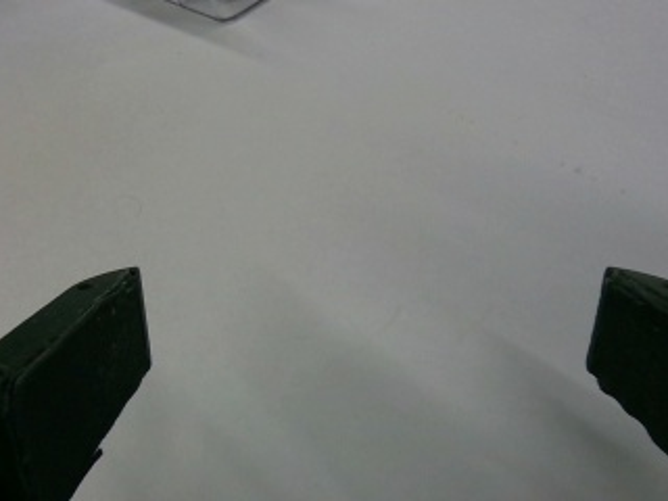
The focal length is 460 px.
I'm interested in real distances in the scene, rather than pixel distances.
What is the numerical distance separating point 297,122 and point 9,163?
131 mm

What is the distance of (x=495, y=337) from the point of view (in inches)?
4.87

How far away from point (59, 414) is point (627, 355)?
0.092 metres

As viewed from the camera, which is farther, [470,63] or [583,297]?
[470,63]

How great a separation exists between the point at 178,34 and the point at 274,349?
0.666 ft

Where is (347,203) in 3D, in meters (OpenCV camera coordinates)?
(0.005, -0.016, 0.159)

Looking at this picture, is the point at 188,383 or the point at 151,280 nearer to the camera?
the point at 188,383

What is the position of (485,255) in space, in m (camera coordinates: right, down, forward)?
(0.046, 0.002, 0.140)

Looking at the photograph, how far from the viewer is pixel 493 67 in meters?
0.195

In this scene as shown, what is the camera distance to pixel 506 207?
0.150 m

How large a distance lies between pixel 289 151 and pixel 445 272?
0.081 m

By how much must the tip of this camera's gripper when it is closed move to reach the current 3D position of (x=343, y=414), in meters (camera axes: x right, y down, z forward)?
(-0.004, 0.036, 0.004)

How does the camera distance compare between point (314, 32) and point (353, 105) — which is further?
point (314, 32)

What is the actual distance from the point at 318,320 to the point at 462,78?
0.413 ft

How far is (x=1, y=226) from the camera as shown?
0.175 meters

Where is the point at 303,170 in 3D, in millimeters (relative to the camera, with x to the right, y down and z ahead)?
(-12, -31, 172)

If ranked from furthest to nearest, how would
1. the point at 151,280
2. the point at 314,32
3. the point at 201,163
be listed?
1. the point at 314,32
2. the point at 201,163
3. the point at 151,280

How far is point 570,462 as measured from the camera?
10.4 centimetres

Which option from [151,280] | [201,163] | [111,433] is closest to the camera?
[111,433]

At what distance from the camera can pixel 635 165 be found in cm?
15.3

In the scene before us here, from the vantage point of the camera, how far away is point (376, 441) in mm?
112

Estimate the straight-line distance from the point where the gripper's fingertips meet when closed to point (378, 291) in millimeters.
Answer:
26

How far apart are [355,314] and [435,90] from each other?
0.358ft

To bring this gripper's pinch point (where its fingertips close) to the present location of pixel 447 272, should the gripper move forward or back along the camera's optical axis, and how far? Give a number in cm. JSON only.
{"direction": "forward", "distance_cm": 2.5}

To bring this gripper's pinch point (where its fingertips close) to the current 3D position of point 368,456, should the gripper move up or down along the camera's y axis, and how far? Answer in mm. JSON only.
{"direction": "down", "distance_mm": 43}

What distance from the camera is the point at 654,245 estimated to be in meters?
0.134

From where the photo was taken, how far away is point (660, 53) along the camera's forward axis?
0.186 metres
